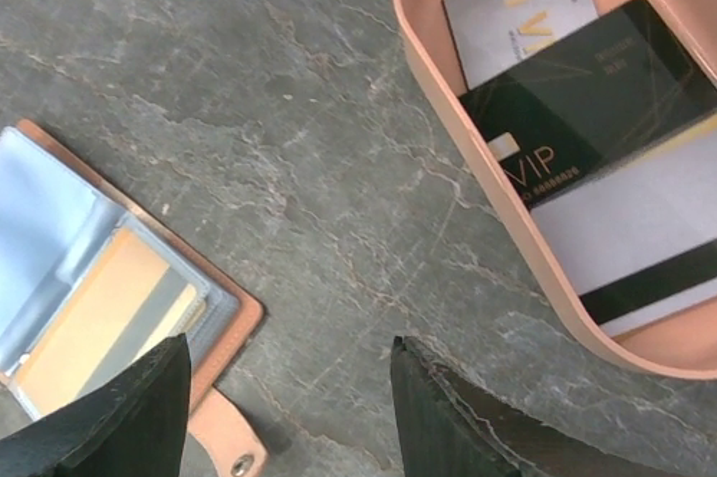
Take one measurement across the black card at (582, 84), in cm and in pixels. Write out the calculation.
Actual size: about 5.4 cm
Edges: (558, 40), (624, 158)
Size in pixels = sqrt((624 - 558)^2 + (158 - 40)^2) = 135 px
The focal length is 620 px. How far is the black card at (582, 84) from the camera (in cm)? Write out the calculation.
Distance from the camera = focal length * actual size / size in pixels = 620 * 5.4 / 135 = 24.8 cm
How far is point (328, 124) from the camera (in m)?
0.271
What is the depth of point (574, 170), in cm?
23.0
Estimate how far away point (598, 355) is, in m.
0.216
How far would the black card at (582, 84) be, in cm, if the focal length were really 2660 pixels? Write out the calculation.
Distance from the camera = focal length * actual size / size in pixels = 2660 * 5.4 / 135 = 106.4 cm
